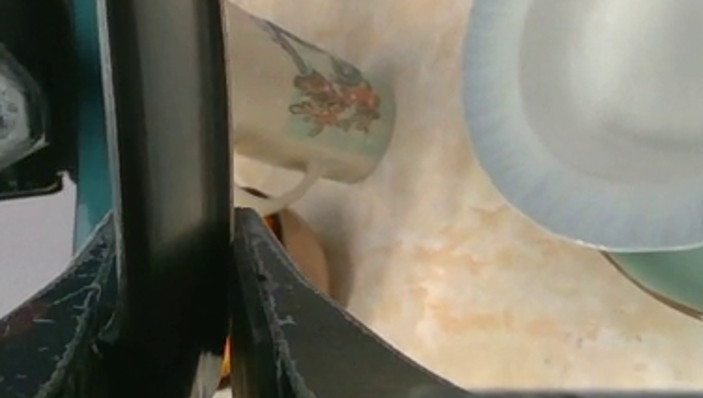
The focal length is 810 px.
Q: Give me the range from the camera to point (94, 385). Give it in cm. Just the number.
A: 7.1
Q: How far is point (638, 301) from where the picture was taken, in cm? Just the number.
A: 38.4
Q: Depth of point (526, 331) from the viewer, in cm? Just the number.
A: 42.4
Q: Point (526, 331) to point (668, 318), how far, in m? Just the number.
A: 0.072
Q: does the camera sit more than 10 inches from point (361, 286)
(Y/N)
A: Y.
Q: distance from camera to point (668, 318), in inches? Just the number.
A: 14.6
